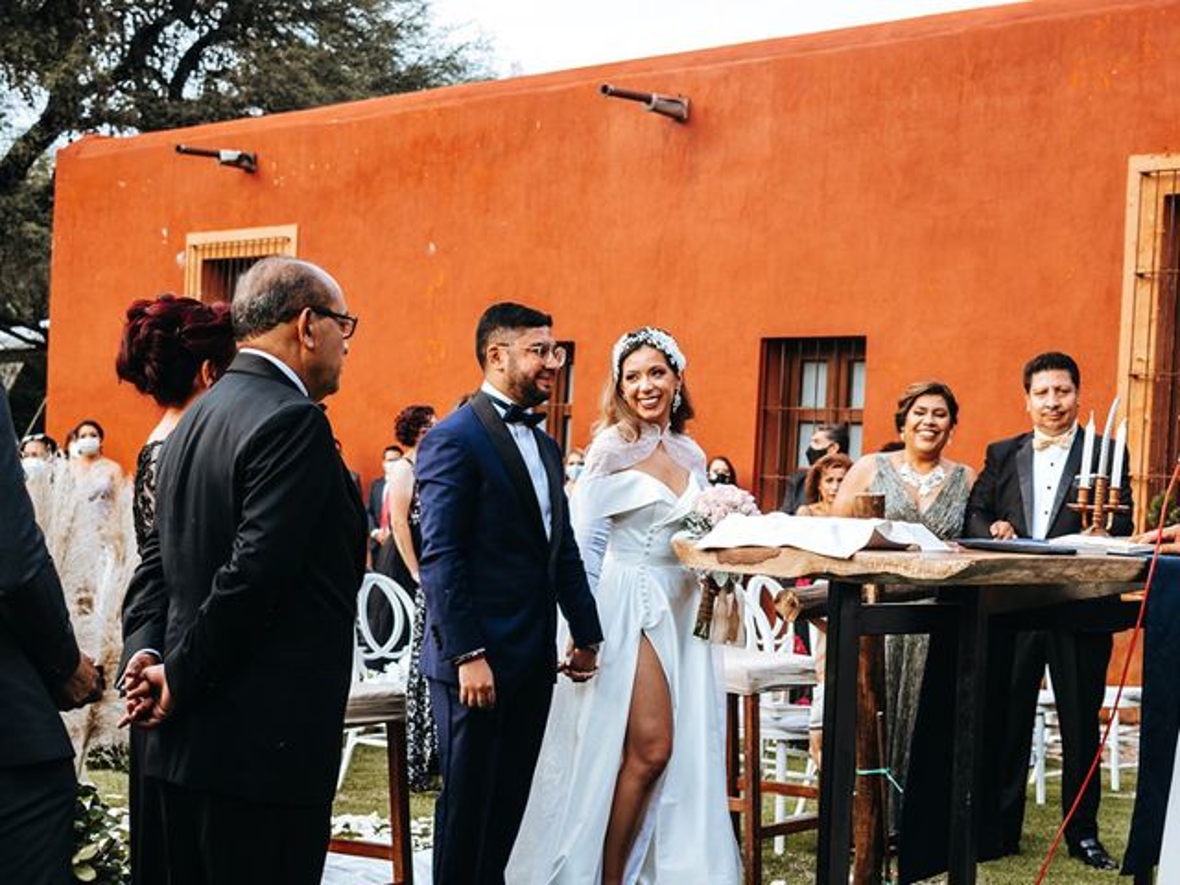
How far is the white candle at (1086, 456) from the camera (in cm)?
473.8
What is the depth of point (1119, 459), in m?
4.801
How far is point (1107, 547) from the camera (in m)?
4.453
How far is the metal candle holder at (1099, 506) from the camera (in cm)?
478.1
